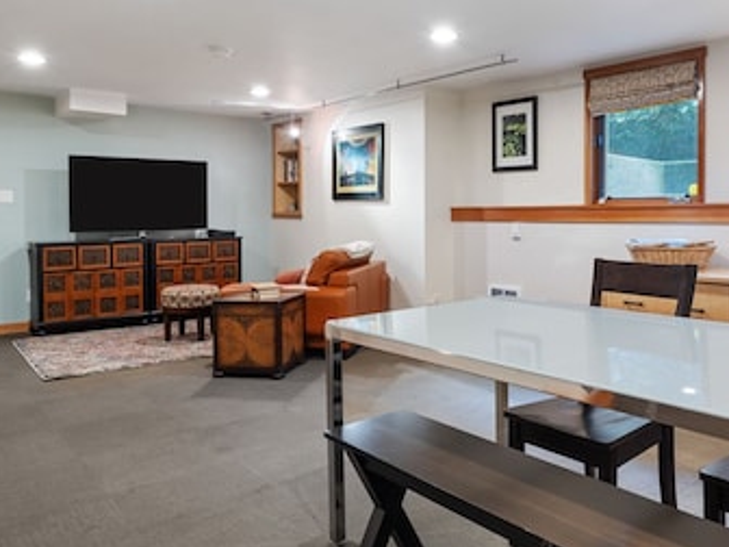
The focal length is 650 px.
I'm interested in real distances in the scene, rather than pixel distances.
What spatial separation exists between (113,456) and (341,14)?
2520mm

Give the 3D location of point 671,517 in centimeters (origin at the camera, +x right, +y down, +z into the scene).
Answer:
(73, 57, 151)

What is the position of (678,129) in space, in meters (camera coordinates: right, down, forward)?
(2.12, -0.98, 4.10)

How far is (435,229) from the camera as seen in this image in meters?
5.62

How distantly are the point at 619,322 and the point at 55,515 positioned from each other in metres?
2.24

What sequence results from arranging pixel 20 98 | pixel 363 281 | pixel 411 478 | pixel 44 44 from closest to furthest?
pixel 411 478
pixel 44 44
pixel 363 281
pixel 20 98

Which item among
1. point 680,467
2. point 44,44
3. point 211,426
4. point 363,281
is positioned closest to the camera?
point 680,467

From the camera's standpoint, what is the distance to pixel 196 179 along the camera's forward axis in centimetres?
737

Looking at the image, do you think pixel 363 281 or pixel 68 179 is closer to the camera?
pixel 363 281

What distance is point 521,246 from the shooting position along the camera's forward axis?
5.23 meters

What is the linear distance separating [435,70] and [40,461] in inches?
138

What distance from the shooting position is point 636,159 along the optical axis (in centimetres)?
441

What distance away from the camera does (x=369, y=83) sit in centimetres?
543

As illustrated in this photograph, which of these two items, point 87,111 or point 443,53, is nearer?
point 443,53

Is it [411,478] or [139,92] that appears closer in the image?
[411,478]

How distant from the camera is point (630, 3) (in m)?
3.15

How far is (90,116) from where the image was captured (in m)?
6.75

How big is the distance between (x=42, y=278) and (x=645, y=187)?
5.32 metres

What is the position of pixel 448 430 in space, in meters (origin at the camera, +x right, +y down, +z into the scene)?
(0.28, 0.50, 2.14)

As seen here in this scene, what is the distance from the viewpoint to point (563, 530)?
1.49 metres

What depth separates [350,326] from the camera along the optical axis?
6.76 ft

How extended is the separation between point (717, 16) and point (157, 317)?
19.1 ft

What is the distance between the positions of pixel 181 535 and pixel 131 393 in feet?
6.63
